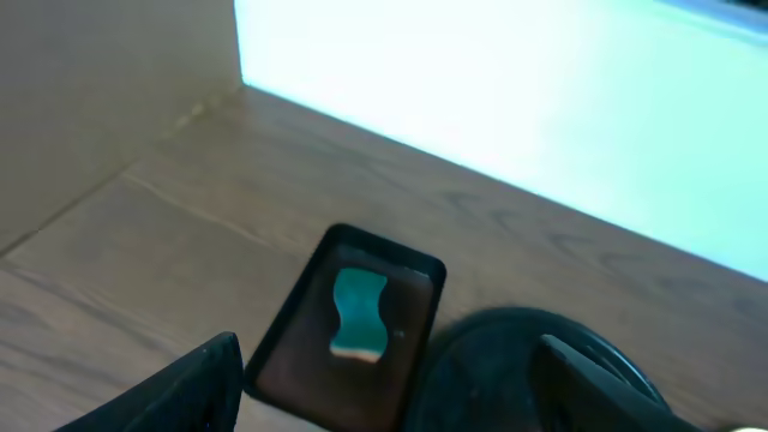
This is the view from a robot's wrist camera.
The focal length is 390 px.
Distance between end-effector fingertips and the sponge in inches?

16.6

